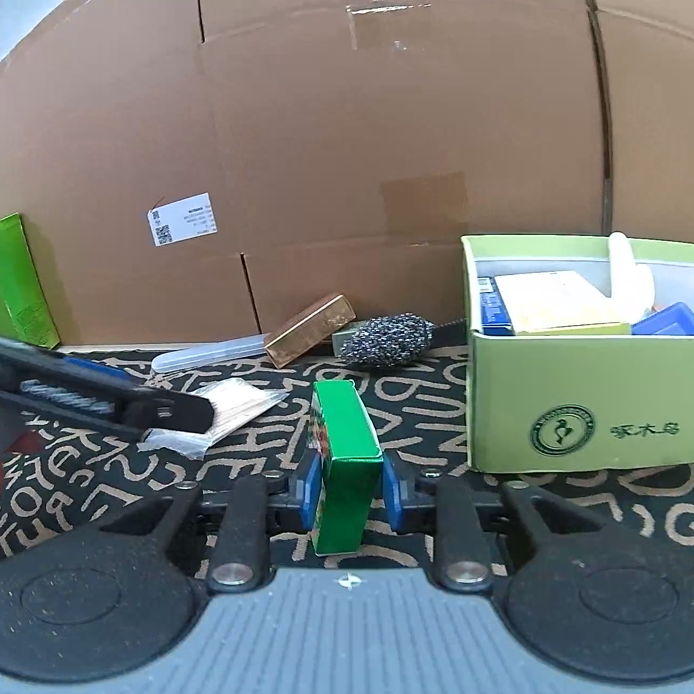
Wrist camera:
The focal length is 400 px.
Q: Direction check: does moving the light green box at <554, 403> to the large brown cardboard box at <346, 138> mean going left or right in the image?
A: left
Q: In the image, to move the large brown cardboard box at <346, 138> to the light green box at <554, 403>, is the direction down or up?
A: down
Q: Which direction, right or left, gets the light green box at <554, 403> over to the green block at <346, 466>?
A: left
Q: depth check: moving the green block at <346, 466> to the slim copper-coloured cardboard carton at <331, 312>, does it go closer to the camera or farther from it?
A: farther
Q: So the gripper opens to 5.8 cm. Is the slim copper-coloured cardboard carton at <331, 312> narrow enough for it? (yes/no)
A: yes
